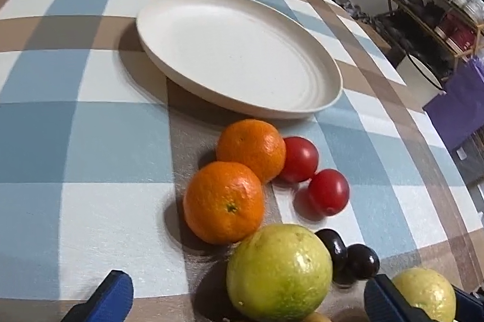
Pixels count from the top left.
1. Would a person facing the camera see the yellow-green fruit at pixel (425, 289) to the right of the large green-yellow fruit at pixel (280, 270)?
No.
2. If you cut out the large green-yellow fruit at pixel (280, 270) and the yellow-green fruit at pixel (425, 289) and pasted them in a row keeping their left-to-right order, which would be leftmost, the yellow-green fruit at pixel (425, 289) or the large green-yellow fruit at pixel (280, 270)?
The large green-yellow fruit.
